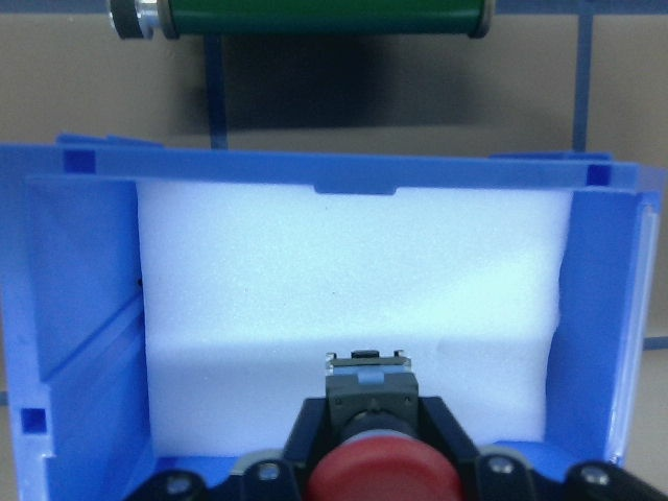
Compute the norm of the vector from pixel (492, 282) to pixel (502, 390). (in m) ~0.074 m.
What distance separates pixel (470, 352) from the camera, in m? ~0.313 m.
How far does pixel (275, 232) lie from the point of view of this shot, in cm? ~28.7 cm.
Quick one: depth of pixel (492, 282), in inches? ~12.1 in.
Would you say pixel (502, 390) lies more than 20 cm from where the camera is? Yes.
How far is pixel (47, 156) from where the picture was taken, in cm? ~16.3 cm.
